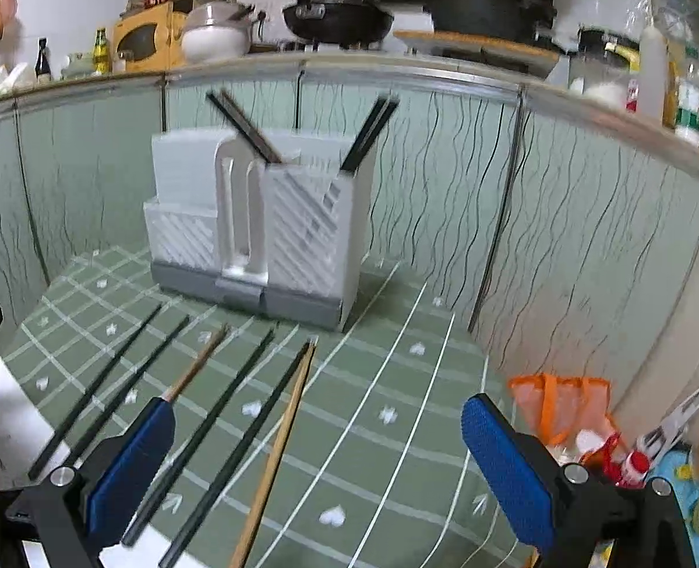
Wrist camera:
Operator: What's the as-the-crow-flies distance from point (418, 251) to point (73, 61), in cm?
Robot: 140 cm.
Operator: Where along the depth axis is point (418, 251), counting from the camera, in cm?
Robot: 73 cm.
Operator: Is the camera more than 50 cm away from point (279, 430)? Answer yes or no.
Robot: No.
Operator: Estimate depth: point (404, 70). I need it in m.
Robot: 0.58 m.
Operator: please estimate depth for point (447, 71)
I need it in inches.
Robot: 22 in.
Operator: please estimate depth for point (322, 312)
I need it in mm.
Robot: 351 mm.
